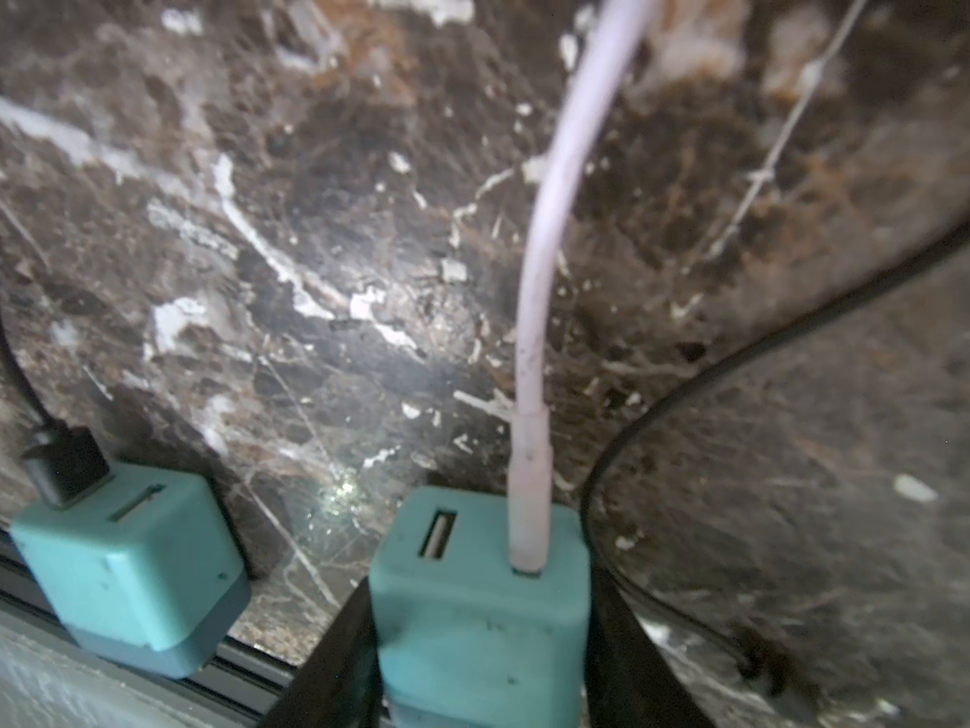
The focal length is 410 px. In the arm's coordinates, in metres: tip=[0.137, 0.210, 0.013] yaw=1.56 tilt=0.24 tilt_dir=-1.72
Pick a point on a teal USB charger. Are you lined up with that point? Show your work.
Teal USB charger: pixel (481, 631)
Going straight down, the gripper lands at: (486, 594)
Gap right in the image: about 0.004 m
Gap up in the image: about 0.015 m, ignoring height (the point only appears below the landing spot because of the viewpoint)
Image right, in the arm's axes = (cos(yaw), sin(yaw)) = (cos(1.56), sin(1.56)) = (0.011, 1.000)
Image up, in the arm's axes = (-sin(yaw), cos(yaw)) = (-1.000, 0.011)
Move = gap right * image right + gap up * image up = 0.004 * (0.011, 1.000) + 0.015 * (-1.000, 0.011) = (-0.015, 0.004) m
New position = tip + move = (0.137, 0.210) + (-0.015, 0.004) = (0.122, 0.214) m
Distance to move = sqrt((-0.015)^2 + 0.004^2) = 0.016 m
Lined up (within 0.02 m)? 0.016 < 0.02, so yes
